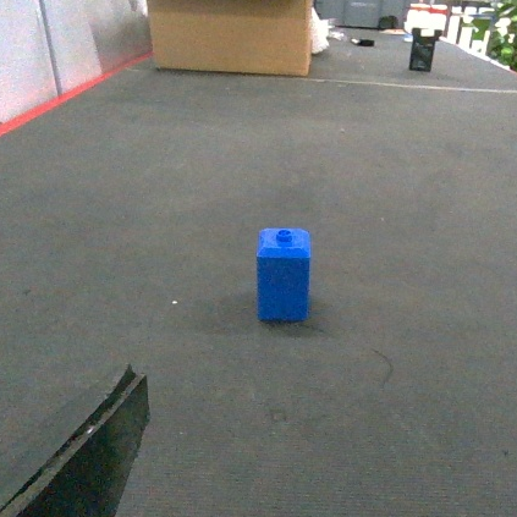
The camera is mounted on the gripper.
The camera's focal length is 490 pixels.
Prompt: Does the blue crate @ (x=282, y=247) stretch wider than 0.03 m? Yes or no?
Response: yes

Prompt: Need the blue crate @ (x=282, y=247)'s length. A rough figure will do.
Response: 0.08 m

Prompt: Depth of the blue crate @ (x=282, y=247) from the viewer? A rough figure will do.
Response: 0.42 m

